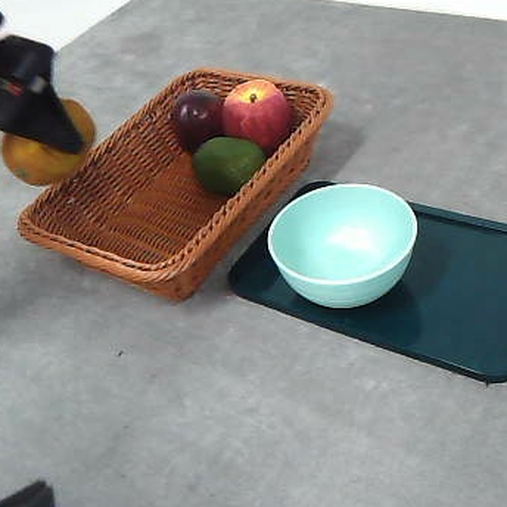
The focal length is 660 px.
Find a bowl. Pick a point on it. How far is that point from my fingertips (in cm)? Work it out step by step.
Where the fingertips would meet: pixel (303, 501), depth ≈ 12.3 cm
Bowl: pixel (339, 243), depth ≈ 58.5 cm
Forward = object depth − fingertip depth = 58.5 − 12.3 = 46.2 cm
Right of the fingertips ≈ 3.6 cm
Down from the fingertips ≈ -11.6 cm
Distance = √(forward² + right² + down²) = √(46.2² + 3.6² + (-11.6)²) = 47.8 cm
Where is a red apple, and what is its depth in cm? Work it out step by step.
Position in the image: (258, 111)
Edges: (227, 97), (290, 129)
Size in pixels = √((290 − 227)² + (129 − 97)²) = 71 px
Real size ≈ 6.9 cm
Depth = focal length × real size ÷ size in pixels = 660 × 6.9 ÷ 71 = 64.1 cm
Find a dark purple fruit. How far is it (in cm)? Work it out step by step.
Position in the image: (199, 108)
Edges: (171, 121), (221, 121)
Size in pixels = 221 − 171 = 50 px
Real size ≈ 5.3 cm
Depth = focal length × real size ÷ size in pixels = 660 × 5.3 ÷ 50 = 70.0 cm
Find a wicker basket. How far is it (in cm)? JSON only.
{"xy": [133, 214], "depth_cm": 67.2}
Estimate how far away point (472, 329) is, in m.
0.520
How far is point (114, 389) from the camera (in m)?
0.540
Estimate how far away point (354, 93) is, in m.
0.772
